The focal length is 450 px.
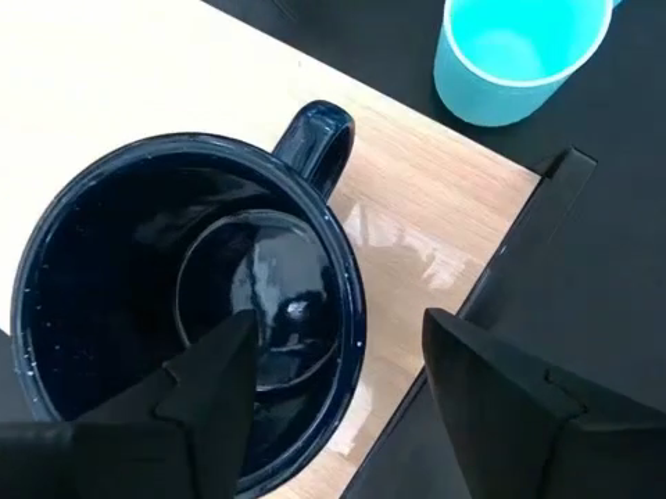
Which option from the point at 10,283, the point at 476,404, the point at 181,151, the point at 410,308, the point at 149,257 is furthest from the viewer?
the point at 10,283

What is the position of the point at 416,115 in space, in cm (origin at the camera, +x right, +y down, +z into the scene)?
(3.9, -6.3, 21.5)

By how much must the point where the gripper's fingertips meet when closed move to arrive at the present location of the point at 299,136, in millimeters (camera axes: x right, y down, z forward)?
(-14, -58, 41)

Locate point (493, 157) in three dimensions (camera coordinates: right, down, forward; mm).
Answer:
(73, -42, 210)

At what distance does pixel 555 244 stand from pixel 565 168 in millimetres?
201

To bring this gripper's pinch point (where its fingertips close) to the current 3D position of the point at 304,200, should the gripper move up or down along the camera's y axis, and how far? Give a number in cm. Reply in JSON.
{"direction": "up", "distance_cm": 3.3}

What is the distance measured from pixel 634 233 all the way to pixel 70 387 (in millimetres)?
367

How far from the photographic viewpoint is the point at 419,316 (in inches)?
8.07

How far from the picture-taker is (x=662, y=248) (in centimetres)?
33.5

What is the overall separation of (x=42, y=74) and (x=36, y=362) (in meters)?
0.20

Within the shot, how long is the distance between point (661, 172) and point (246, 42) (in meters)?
0.31

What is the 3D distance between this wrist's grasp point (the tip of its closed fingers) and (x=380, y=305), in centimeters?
10.0

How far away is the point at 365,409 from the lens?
204 millimetres

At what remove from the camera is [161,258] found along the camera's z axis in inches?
6.86

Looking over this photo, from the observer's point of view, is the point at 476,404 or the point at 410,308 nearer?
the point at 476,404

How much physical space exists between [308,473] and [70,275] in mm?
136

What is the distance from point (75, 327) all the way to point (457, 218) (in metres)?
0.16

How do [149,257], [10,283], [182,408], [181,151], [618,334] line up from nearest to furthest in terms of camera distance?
[182,408] → [181,151] → [149,257] → [10,283] → [618,334]

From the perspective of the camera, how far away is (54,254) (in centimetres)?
13.6

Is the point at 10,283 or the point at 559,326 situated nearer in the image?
the point at 10,283

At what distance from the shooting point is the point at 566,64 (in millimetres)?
287

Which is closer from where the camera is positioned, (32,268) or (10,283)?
(32,268)

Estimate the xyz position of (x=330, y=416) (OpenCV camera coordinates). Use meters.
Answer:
(-0.001, 0.043, 0.115)

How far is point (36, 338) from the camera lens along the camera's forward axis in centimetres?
13.1

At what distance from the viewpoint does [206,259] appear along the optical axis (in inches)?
7.23

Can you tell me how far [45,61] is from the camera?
246 mm

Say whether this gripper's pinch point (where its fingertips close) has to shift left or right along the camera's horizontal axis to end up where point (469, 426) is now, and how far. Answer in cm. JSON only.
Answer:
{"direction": "right", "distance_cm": 2.3}
